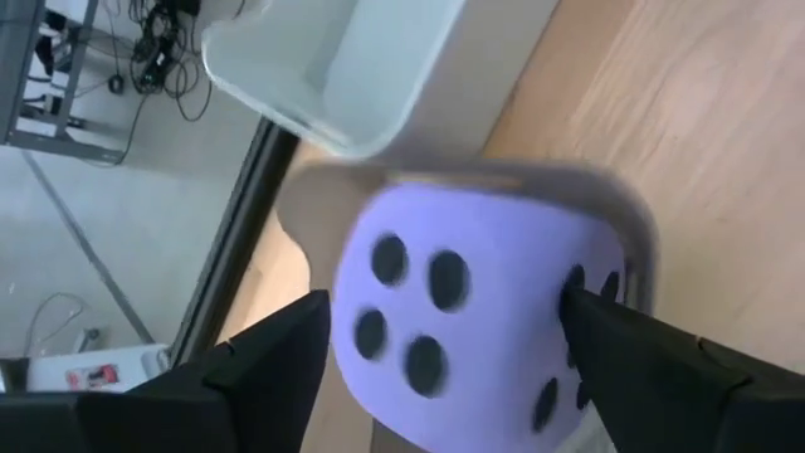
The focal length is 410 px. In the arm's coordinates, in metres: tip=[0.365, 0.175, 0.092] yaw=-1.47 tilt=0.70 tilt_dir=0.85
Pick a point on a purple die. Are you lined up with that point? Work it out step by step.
Purple die: at (466, 315)
Where the gripper would land if it went straight down: (460, 300)
Gap right in the image ~ 0.002 m
Gap up in the image ~ -0.004 m
Image right, in the arm's axes = (cos(yaw), sin(yaw)) = (cos(-1.47), sin(-1.47)) = (0.101, -0.995)
Image up, in the arm's axes = (-sin(yaw), cos(yaw)) = (0.995, 0.101)
Move = gap right * image right + gap up * image up = 0.002 * (0.101, -0.995) + (-0.004) * (0.995, 0.101) = (-0.004, -0.002) m
New position = tip + move = (0.365, 0.175) + (-0.004, -0.002) = (0.361, 0.173) m
Distance to move = sqrt((-0.004)**2 + (-0.002)**2) = 0.004 m
Lined up (within 0.02 m)? 0.004 < 0.02, so yes
